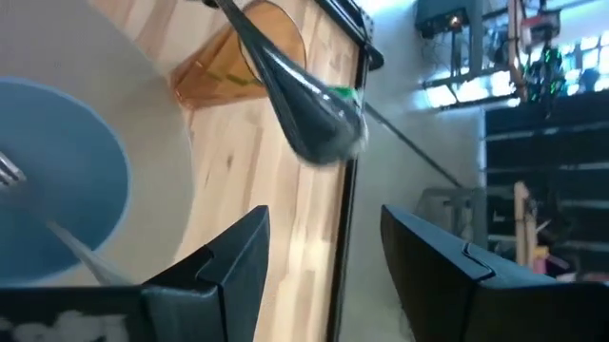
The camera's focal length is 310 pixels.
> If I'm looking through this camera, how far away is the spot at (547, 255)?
That's 282.7 centimetres.
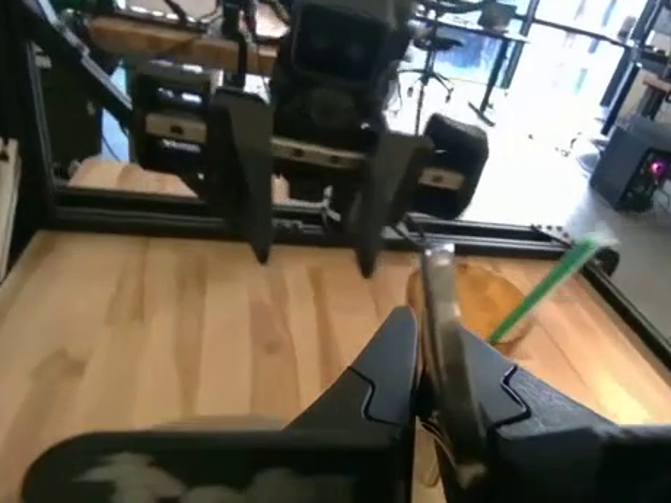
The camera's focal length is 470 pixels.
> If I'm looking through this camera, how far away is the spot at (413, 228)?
That's 68.0 centimetres.
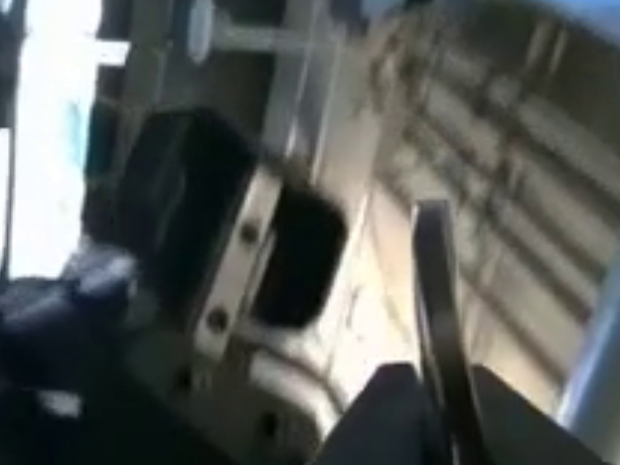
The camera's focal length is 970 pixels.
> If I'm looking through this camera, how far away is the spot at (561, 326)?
That's 323.6 centimetres.
